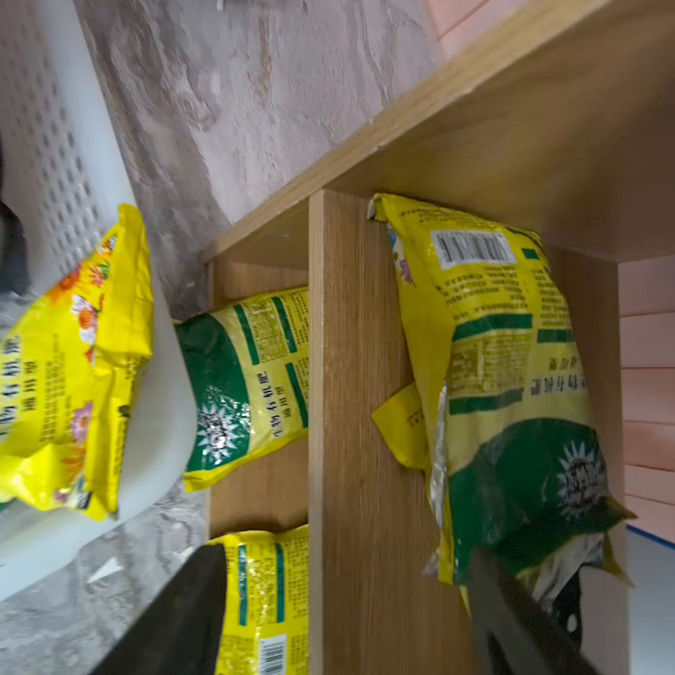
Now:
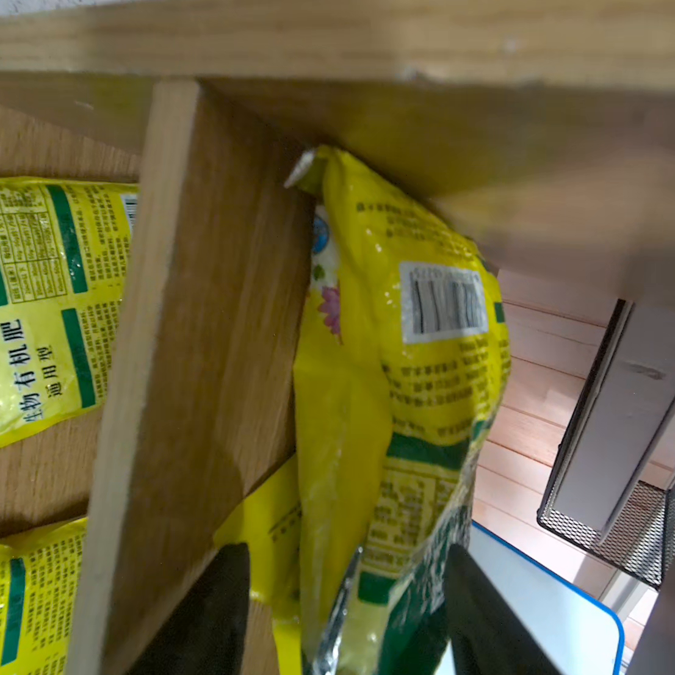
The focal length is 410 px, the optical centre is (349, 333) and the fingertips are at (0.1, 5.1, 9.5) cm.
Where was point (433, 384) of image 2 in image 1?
[464, 285]
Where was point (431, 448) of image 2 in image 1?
[476, 323]
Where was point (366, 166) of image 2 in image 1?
[404, 197]
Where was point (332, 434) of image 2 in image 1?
[425, 341]
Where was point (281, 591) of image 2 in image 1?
[422, 459]
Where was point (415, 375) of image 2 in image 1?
[452, 283]
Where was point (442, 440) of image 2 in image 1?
[479, 314]
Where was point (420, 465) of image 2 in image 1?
[473, 336]
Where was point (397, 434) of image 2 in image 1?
[458, 325]
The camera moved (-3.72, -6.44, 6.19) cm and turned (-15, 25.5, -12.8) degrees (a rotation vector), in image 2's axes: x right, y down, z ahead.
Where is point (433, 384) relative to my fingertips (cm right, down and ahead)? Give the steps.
Match in image 1: (464, 285)
Lens distortion: small
With the camera's turn undone = (464, 285) rotated by (15, -25.5, 12.8) degrees = (300, 180)
Disparity in y = 180 - 384 = -204 px
Pixels from centre = 180 - 333 = -153 px
Depth = (focal length * move down - pixels from centre * move ahead) / disparity = (410 * (-6.44) - (-153) * 6.19) / (-204) = (-2640.4 - (-947.07)) / (-204) = -1693.33 / (-204) = 8.3 cm
Right of the camera = (x - centre x) * depth / focal length = (433 - 349) * 8.3 / 410 = 1.7 cm
Down from the camera = (y - centre y) * depth / focal length = (384 - 333) * 8.3 / 410 = 1.0 cm
From the fingertips = (right, down, depth) - fingertips = (1.7, 1.0, 8.3) - (0.1, 5.1, 9.5) = (1.6, -4.1, -1.2) cm
Is that point where the fingertips would close? no
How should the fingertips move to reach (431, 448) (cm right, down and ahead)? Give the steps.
Match in image 1: (476, 323)
Lens distortion: small
With the camera's turn undone = (476, 323) rotated by (15, -25.5, 12.8) degrees = (302, 222)
Disparity in y = 222 - 448 = -226 px
Pixels from centre = 222 - 333 = -111 px
Depth = (focal length * move down - pixels from centre * move ahead) / disparity = (410 * (-6.44) - (-111) * 6.19) / (-226) = (-2640.4 - (-687.09)) / (-226) = -1953.31 / (-226) = 8.6 cm
Right of the camera = (x - centre x) * depth / focal length = (431 - 349) * 8.6 / 410 = 1.7 cm
Down from the camera = (y - centre y) * depth / focal length = (448 - 333) * 8.6 / 410 = 2.4 cm
From the fingertips = (right, down, depth) - fingertips = (1.7, 2.4, 8.6) - (0.1, 5.1, 9.5) = (1.6, -2.7, -0.9) cm
Is that point where the fingertips would close? no
